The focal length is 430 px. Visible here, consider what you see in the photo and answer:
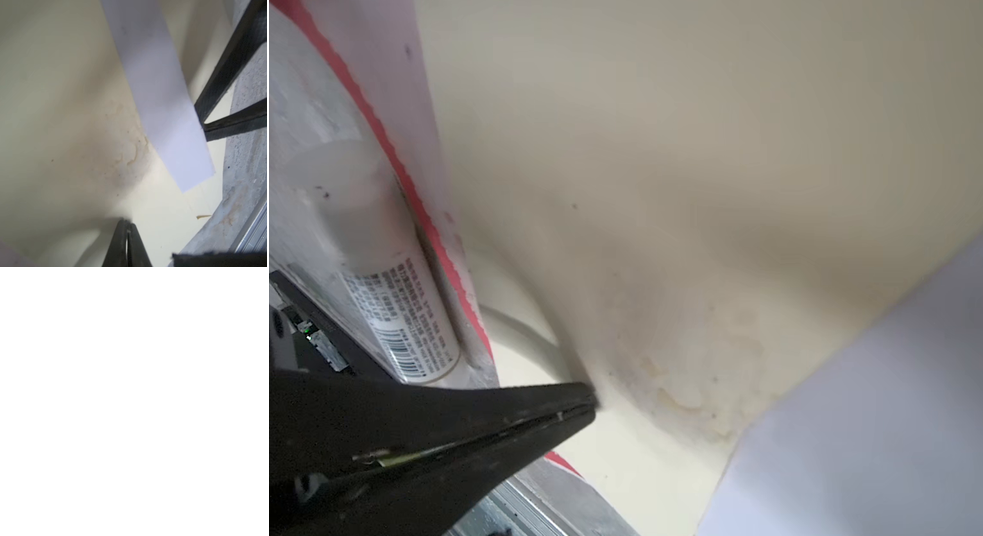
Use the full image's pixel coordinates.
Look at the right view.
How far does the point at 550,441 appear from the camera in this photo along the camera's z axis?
0.11m

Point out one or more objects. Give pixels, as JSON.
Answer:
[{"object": "envelope", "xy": [727, 130]}]

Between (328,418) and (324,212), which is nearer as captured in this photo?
(328,418)

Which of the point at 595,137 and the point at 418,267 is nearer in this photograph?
the point at 595,137

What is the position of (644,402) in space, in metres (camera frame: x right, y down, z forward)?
(0.005, 0.032, 0.105)

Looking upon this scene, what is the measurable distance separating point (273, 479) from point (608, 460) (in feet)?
0.30

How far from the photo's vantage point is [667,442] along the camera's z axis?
0.11 meters

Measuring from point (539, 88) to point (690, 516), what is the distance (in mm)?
111

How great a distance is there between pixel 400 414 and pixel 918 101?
0.10 metres

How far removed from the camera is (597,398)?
0.399ft

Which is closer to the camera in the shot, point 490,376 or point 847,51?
point 847,51

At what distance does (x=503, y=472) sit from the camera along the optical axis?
0.325ft

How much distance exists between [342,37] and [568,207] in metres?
0.08

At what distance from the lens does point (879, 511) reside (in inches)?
2.70

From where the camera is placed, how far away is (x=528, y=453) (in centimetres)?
10.4

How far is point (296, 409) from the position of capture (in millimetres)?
76

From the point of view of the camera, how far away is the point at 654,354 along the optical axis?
92 millimetres

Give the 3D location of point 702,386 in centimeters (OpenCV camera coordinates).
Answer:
(1.6, 2.3, 8.6)
